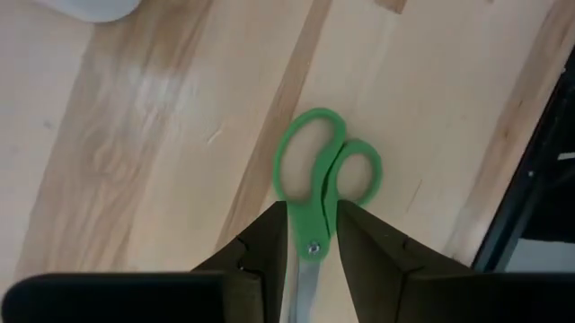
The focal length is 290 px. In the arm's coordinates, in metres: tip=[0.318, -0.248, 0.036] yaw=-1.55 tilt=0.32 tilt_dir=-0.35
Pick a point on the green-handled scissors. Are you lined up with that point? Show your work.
Green-handled scissors: pixel (312, 212)
Going straight down, the gripper lands at: (298, 195)
Gap right in the picture ≈ 0.007 m
Gap up in the picture ≈ -0.008 m
Picture right, in the arm's axes = (cos(yaw), sin(yaw)) = (cos(-1.55), sin(-1.55)) = (0.021, -1.000)
Picture up, in the arm's axes = (-sin(yaw), cos(yaw)) = (1.000, 0.021)
Move = gap right · picture right + gap up · picture up = 0.007 · (0.021, -1.000) + (-0.008) · (1.000, 0.021) = (-0.008, -0.007) m
New position = tip + move = (0.318, -0.248) + (-0.008, -0.007) = (0.310, -0.255) m
Distance to move = √((-0.008)² + (-0.007)²) = 0.011 m
Lined up (within 0.02 m)? 0.011 < 0.02, so yes
